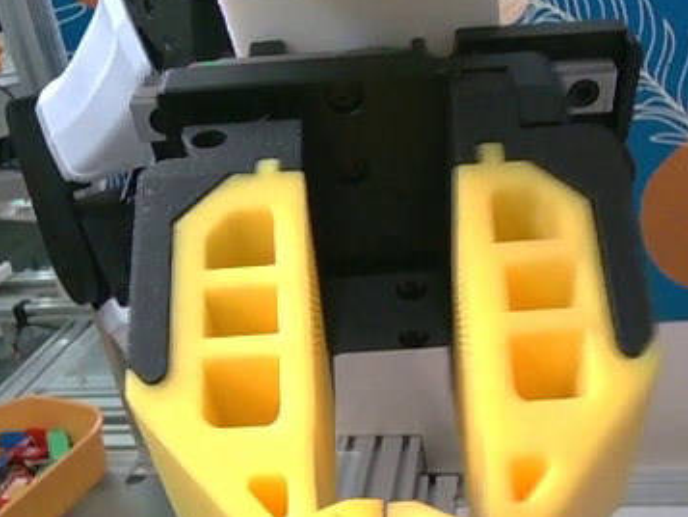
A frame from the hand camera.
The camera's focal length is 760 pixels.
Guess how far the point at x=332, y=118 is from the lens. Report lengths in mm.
About 137 mm.
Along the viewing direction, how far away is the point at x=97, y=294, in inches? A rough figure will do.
About 18 in.
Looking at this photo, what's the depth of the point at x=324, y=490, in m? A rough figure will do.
About 0.10 m.
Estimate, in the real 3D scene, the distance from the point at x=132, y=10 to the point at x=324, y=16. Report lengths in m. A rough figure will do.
About 0.14 m.
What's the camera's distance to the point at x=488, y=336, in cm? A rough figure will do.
About 10 cm.
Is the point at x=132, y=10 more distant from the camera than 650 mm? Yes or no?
No.
